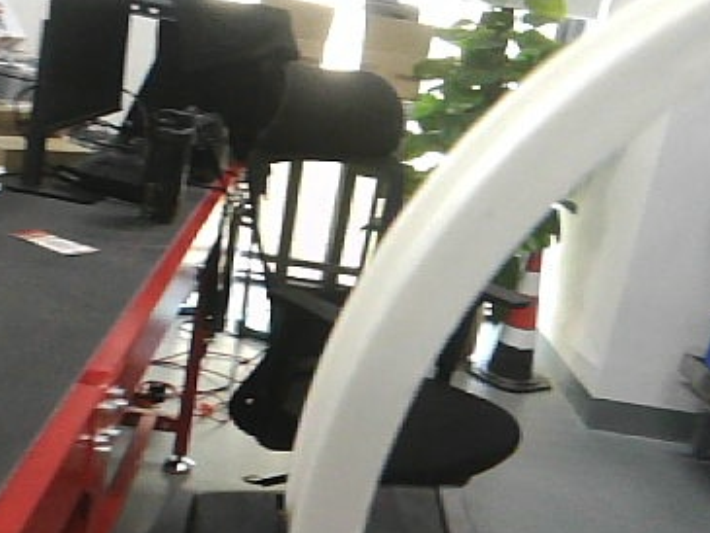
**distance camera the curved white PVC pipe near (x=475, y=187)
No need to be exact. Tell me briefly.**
Roughly 9 cm.

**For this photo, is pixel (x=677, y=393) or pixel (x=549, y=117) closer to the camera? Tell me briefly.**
pixel (x=549, y=117)

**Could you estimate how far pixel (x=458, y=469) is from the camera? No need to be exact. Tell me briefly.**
Estimated at 186 cm.

